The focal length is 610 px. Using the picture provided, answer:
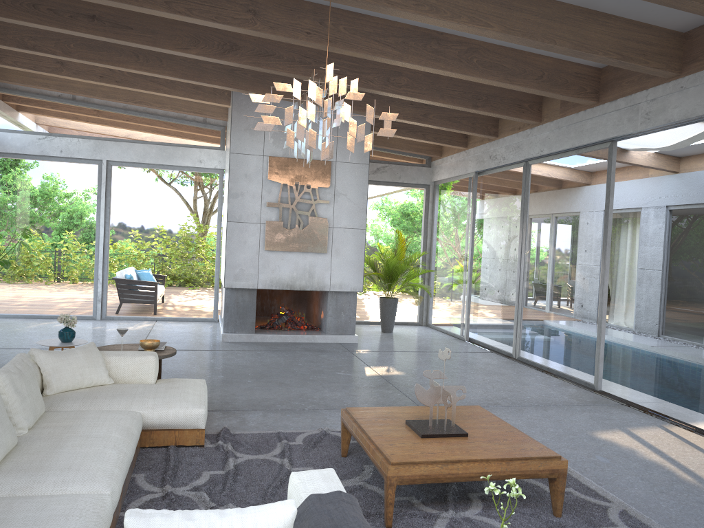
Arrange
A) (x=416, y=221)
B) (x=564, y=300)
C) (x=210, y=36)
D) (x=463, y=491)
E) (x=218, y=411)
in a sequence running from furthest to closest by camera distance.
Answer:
(x=416, y=221) > (x=564, y=300) > (x=210, y=36) > (x=218, y=411) > (x=463, y=491)

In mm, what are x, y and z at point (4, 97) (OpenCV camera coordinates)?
(-5606, -2678, 9835)

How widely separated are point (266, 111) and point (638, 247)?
10932mm

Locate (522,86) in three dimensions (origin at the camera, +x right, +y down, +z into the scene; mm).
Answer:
(1784, -1864, 6394)

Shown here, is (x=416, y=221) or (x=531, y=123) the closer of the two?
(x=531, y=123)

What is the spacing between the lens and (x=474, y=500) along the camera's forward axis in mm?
3570

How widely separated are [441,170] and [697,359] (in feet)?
16.9

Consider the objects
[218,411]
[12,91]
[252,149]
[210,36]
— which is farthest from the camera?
[12,91]

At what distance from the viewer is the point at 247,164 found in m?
8.67

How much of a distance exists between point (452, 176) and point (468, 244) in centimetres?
135

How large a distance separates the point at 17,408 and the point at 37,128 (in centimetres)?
793

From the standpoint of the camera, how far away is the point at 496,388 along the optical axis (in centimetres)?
659

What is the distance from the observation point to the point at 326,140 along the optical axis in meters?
3.31

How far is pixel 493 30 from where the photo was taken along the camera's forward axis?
5.03m

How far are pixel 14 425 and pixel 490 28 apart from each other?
445 centimetres

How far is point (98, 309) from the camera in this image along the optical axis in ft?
33.6

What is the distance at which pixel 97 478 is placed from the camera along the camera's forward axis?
2.90 meters

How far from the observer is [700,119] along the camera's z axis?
5.43m

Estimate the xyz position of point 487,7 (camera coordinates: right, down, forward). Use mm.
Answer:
(1116, -2104, 5010)

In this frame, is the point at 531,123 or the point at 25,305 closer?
the point at 531,123

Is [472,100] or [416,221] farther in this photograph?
[416,221]

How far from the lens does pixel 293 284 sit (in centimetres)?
890

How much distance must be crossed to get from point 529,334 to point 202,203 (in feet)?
19.4
